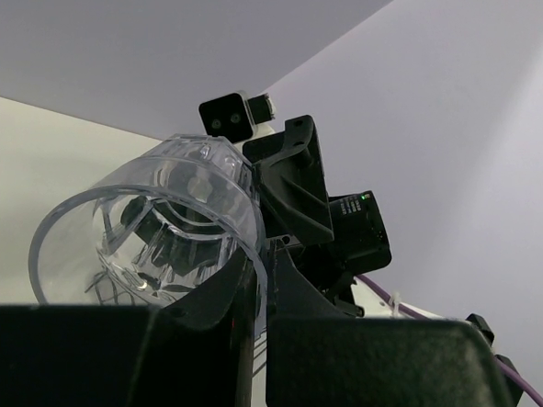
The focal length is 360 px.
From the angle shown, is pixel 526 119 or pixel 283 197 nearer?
pixel 283 197

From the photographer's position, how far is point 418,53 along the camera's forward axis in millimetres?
790

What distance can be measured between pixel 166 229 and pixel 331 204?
0.18 metres

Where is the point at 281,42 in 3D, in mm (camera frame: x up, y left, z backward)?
(343, -22, -763)

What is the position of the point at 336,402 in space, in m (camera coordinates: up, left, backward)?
(-0.017, -0.005, -0.030)

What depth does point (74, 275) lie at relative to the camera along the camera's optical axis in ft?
0.52

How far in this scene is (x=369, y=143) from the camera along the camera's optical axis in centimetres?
82.7

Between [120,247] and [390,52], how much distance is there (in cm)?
81.3

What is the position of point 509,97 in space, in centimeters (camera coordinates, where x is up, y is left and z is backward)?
(22.0, -49.5, -72.9)

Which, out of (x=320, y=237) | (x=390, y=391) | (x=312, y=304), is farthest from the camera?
(x=320, y=237)

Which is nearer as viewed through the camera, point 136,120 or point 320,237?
point 320,237

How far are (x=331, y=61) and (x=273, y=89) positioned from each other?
15.7 cm

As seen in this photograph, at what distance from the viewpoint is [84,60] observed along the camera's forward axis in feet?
1.82

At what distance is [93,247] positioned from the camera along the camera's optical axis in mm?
163

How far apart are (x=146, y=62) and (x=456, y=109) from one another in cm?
63.4

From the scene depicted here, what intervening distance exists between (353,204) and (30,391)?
301mm

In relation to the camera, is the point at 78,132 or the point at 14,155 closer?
the point at 14,155

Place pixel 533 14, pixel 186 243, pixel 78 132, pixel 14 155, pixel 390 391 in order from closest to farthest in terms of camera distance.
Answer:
pixel 390 391, pixel 186 243, pixel 14 155, pixel 78 132, pixel 533 14

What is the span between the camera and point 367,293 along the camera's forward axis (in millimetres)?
385

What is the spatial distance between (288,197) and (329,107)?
0.71m

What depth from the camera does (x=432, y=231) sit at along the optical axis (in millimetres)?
782

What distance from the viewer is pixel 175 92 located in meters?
0.75

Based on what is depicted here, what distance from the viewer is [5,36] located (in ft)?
1.52
